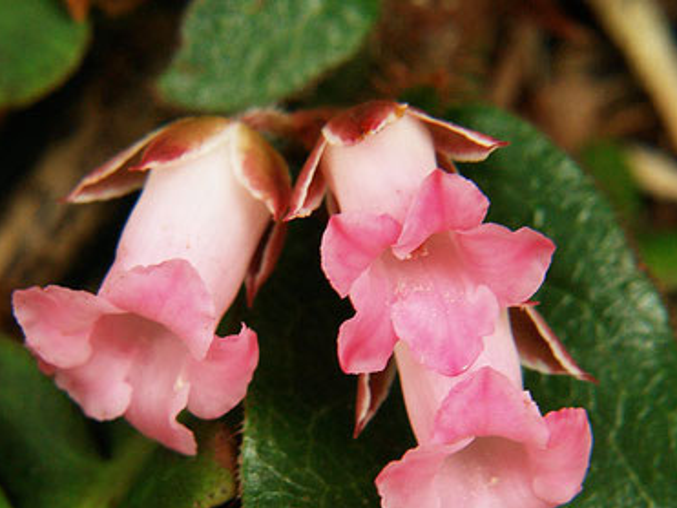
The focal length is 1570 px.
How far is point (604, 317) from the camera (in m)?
0.093
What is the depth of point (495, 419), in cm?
7.6
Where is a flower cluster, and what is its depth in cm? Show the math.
Pixel: (369, 262)
Edges: (73, 196), (588, 426)
Size in pixels = sqrt((588 - 73)^2 + (426 - 196)^2) = 564 px
True size: about 2.8 cm
Distance from the camera = focal length * true size / size in pixels = 1570 * 2.8 / 564 = 7.8 cm
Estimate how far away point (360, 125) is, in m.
0.082
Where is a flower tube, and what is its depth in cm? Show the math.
Pixel: (166, 282)
Edges: (108, 417), (232, 121)
Size in pixels = sqrt((232 - 108)^2 + (417 - 121)^2) = 321 px
True size: about 1.7 cm
Distance from the camera = focal length * true size / size in pixels = 1570 * 1.7 / 321 = 8.3 cm
